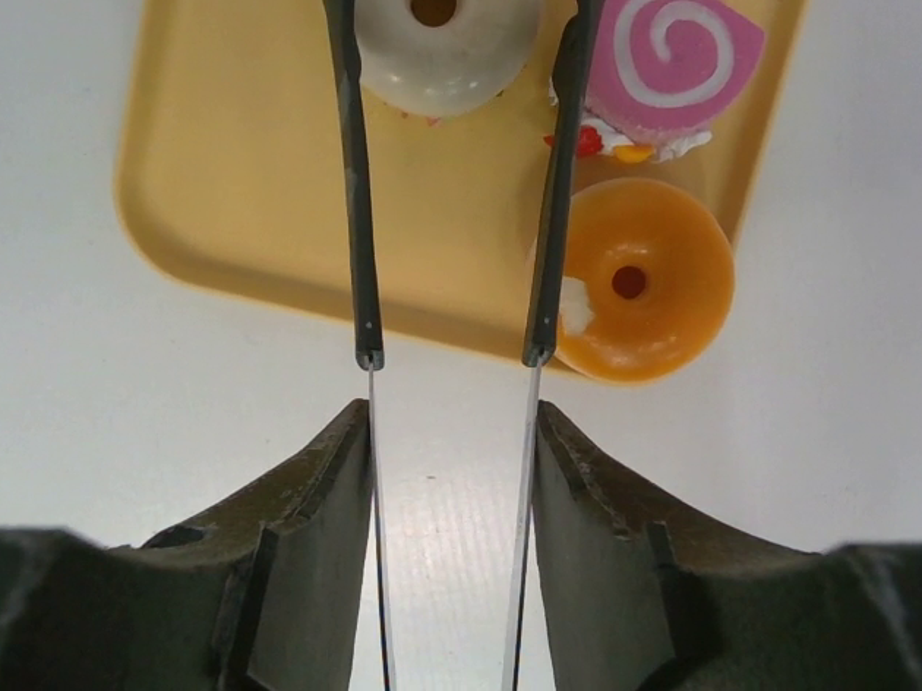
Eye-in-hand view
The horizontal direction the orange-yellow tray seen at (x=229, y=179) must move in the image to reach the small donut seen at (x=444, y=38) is right.
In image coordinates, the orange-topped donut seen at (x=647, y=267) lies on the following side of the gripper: right.
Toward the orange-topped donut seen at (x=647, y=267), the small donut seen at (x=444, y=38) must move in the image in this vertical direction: down.
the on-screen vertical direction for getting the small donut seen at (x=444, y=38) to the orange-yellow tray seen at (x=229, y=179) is down
